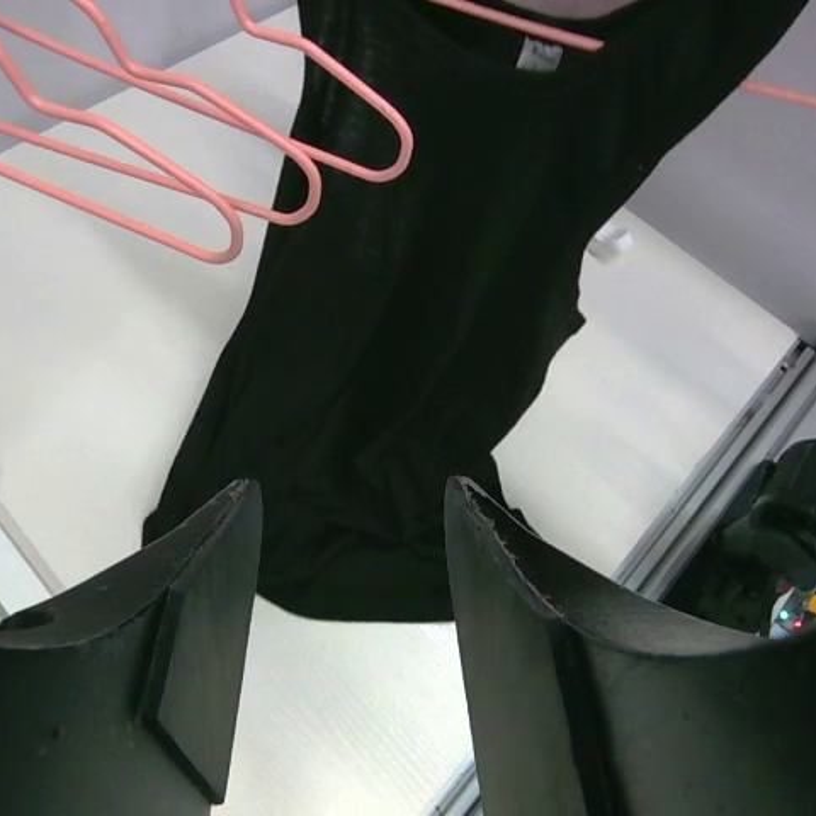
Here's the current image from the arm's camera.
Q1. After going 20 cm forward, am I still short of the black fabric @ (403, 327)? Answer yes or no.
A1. Yes.

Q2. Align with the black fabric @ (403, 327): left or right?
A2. right

